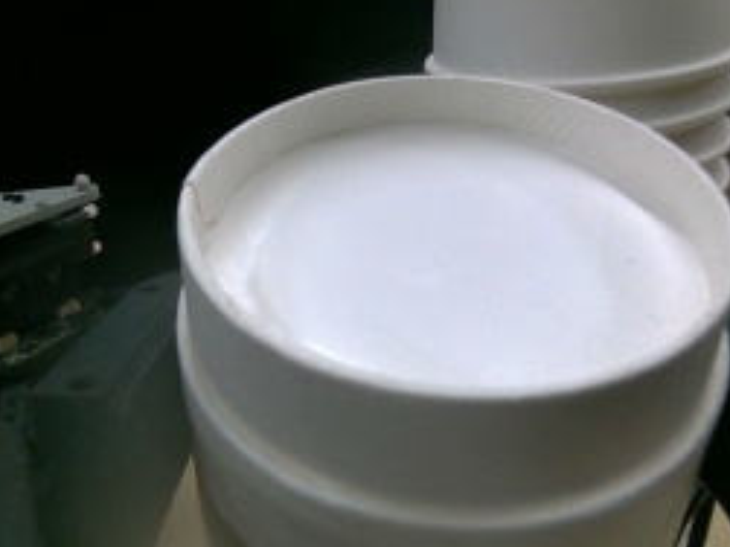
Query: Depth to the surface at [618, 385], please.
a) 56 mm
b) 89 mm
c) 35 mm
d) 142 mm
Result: a)
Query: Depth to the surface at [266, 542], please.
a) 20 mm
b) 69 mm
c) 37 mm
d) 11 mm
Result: b)
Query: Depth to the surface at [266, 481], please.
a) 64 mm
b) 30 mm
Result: a)
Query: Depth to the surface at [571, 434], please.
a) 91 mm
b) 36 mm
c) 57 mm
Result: c)
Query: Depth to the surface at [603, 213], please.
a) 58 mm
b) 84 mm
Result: b)
